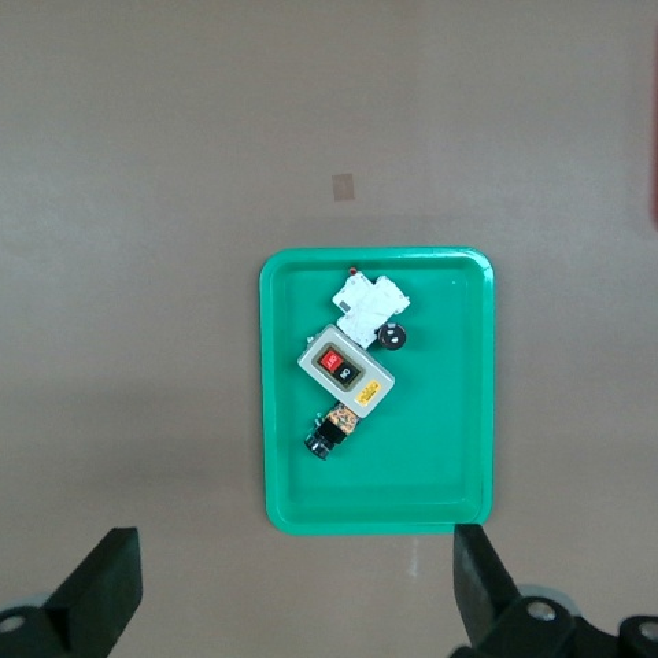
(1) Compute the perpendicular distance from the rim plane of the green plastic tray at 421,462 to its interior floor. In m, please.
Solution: 0.026
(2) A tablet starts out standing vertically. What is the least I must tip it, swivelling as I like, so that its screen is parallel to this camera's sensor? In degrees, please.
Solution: 86
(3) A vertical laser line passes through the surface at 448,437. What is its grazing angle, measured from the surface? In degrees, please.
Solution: 89
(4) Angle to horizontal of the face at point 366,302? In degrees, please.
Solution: 3
